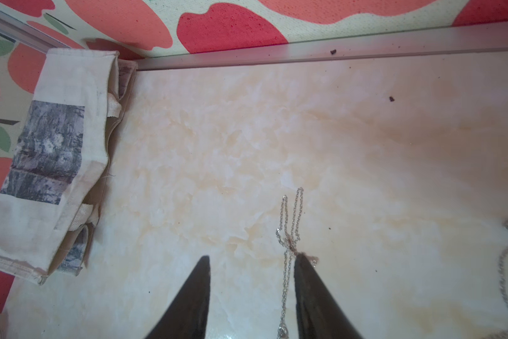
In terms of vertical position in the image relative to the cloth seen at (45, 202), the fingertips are further down.
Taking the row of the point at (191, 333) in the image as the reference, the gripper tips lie above it.
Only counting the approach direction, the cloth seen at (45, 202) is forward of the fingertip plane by 20.7cm.
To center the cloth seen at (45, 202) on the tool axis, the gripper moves 33.6cm to the left and 14.1cm down.
